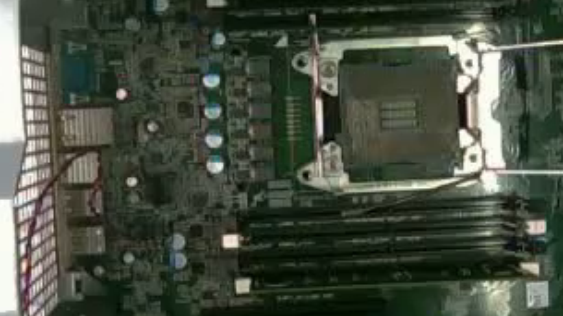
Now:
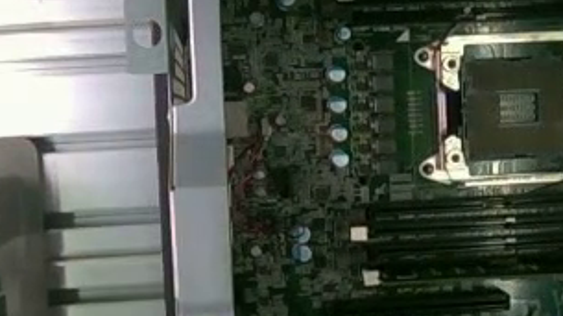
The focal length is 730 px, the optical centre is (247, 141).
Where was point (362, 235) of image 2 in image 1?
[234, 243]
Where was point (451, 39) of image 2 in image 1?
[329, 44]
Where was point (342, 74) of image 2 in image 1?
[217, 80]
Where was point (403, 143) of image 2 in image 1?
[281, 149]
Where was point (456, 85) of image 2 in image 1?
[335, 91]
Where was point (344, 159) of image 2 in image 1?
[219, 166]
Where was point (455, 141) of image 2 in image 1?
[333, 147]
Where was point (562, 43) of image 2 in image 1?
[443, 48]
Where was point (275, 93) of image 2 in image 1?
[152, 99]
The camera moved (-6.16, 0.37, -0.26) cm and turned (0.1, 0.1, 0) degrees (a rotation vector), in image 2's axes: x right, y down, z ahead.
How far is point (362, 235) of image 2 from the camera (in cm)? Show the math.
Match in image 1: (234, 243)
Lens distortion: small
Without the rotation = (234, 243) rotated by (-0.1, -0.1, 0) degrees = (233, 244)
Parallax in x = 233 - 362 = -129 px
Pixels from centre = 233 - 247 = -14 px
Depth = (focal length * move right - pixels from centre * move ahead) / parallax = (730 * (-6.16) - (-14) * (-0.26)) / (-129) = (-4496.8 - 3.64) / (-129) = -4500.44 / (-129) = 34.9 cm
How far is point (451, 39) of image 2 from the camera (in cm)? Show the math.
Match in image 1: (329, 44)
Lens distortion: small
Without the rotation = (329, 44) rotated by (-0.1, -0.1, 0) degrees = (328, 45)
Parallax in x = 328 - 451 = -123 px
Pixels from centre = 328 - 247 = 81 px
Depth = (focal length * move right - pixels from centre * move ahead) / parallax = (730 * (-6.16) - 81 * (-0.26)) / (-123) = (-4496.8 - (-21.06)) / (-123) = -4475.74 / (-123) = 36.4 cm
